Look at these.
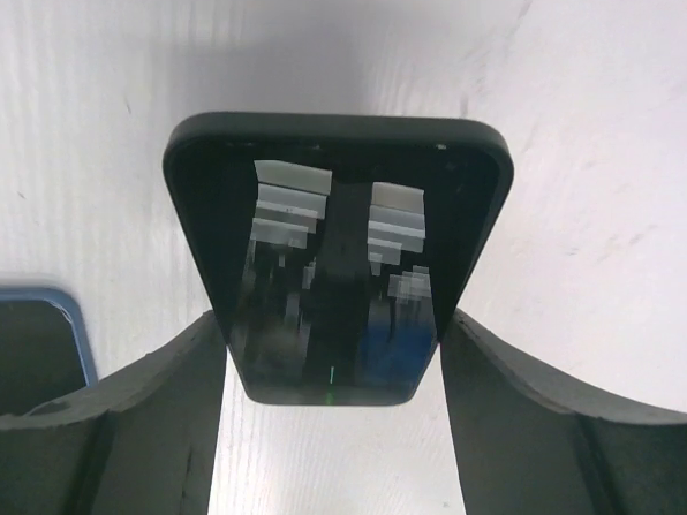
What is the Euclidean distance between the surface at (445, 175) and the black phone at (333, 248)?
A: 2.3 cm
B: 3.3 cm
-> B
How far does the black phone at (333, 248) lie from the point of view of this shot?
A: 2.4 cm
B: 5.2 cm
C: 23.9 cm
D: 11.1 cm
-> D
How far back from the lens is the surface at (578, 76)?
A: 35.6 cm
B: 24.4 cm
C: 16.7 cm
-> C
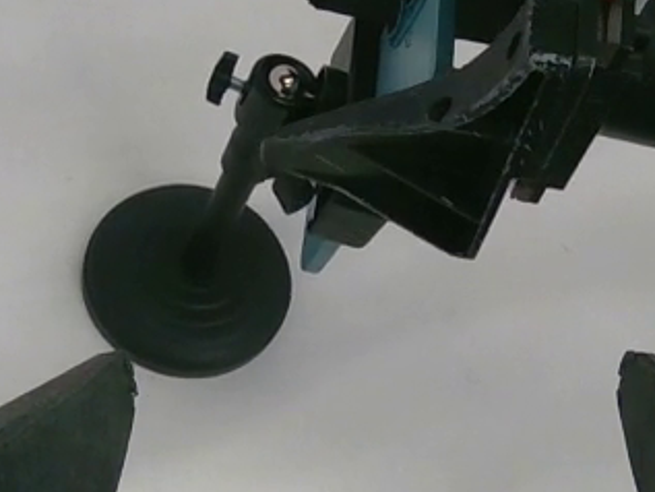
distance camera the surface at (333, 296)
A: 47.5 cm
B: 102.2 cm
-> A
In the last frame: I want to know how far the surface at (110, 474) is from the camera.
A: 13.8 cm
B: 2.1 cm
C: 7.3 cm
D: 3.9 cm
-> A
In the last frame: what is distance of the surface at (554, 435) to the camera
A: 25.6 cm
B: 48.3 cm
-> B
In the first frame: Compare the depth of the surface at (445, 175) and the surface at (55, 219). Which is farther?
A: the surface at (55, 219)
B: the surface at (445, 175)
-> A
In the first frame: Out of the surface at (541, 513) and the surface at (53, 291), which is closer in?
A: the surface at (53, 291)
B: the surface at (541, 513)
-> B
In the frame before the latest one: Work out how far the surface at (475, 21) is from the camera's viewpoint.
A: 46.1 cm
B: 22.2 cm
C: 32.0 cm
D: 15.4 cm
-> D
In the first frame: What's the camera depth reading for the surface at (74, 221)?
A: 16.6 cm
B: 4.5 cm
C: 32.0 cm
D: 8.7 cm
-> A
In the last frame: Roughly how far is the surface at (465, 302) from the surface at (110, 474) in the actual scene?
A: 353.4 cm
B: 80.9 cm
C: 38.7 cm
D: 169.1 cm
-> C
